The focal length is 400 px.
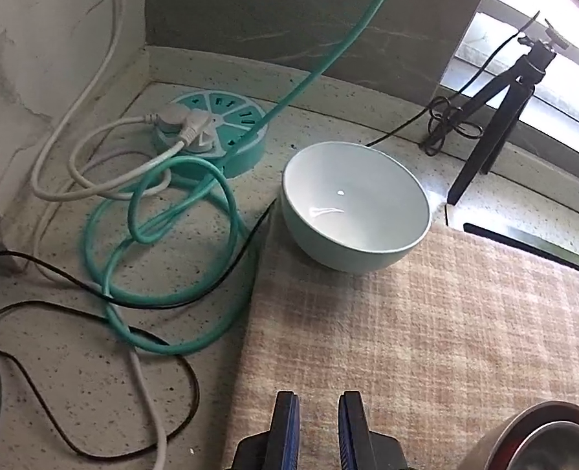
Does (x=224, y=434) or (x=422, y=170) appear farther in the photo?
(x=422, y=170)

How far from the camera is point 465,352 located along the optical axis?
277mm

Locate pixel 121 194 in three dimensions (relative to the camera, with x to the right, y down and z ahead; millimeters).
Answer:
(-127, -34, 282)

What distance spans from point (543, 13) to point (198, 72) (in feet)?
1.251

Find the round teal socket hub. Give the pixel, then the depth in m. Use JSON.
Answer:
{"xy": [219, 127], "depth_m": 0.385}

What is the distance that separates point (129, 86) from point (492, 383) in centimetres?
47.6

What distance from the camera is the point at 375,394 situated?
0.246 metres

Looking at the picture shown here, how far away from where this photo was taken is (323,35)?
1.339ft

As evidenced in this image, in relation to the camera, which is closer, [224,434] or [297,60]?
[224,434]

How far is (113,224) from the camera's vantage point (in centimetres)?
33.1

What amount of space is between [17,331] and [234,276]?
0.188m

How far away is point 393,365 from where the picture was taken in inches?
10.26

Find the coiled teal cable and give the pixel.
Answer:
(171, 260)

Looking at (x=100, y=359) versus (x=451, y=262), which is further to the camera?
(x=451, y=262)

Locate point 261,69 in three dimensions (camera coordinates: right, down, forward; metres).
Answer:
(-0.035, -0.198, 0.443)

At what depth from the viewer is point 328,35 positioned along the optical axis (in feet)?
1.335

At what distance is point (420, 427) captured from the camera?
0.771 feet

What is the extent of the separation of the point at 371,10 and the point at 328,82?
183 millimetres

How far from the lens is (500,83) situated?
0.351 m
